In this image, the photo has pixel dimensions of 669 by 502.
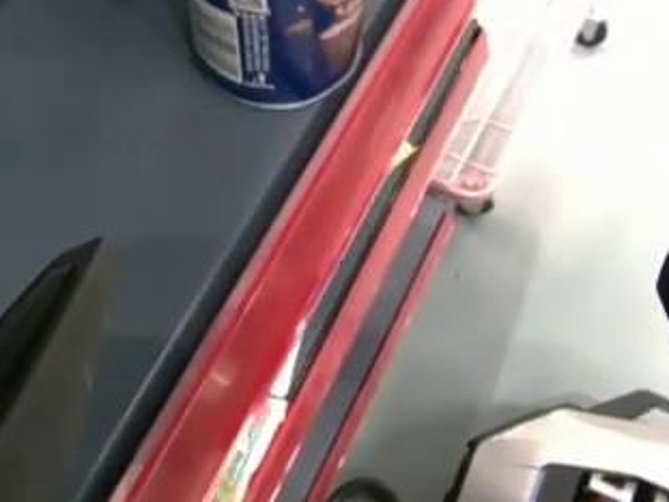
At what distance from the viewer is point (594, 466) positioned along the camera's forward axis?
97.5cm

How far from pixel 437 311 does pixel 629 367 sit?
14.06 inches

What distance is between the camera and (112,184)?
10.42 inches

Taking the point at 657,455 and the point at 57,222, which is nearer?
the point at 57,222

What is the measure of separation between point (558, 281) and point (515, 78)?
0.439 meters

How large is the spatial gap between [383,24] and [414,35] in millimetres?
16

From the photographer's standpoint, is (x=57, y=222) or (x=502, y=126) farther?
(x=502, y=126)

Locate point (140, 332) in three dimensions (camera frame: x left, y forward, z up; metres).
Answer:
(0.065, 0.237, -0.028)

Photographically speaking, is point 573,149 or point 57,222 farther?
point 573,149

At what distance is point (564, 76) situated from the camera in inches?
58.58

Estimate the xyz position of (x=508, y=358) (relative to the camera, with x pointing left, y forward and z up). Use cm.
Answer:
(-30.5, 121.7, -18.9)

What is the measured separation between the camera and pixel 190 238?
10.02 inches

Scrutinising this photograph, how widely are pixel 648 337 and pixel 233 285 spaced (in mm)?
1189

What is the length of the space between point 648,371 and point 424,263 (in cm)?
45.4

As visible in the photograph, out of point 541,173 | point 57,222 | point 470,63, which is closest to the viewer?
point 57,222

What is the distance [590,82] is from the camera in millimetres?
1482

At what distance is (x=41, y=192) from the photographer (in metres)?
0.262

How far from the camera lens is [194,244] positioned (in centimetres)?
25.3

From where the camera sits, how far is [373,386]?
1.082 meters

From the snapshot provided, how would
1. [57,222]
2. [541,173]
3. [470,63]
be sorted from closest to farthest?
1. [57,222]
2. [470,63]
3. [541,173]

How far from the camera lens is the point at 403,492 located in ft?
3.616

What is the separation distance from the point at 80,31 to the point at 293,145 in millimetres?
104

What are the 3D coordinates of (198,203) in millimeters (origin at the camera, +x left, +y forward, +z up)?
(49, 261, 17)
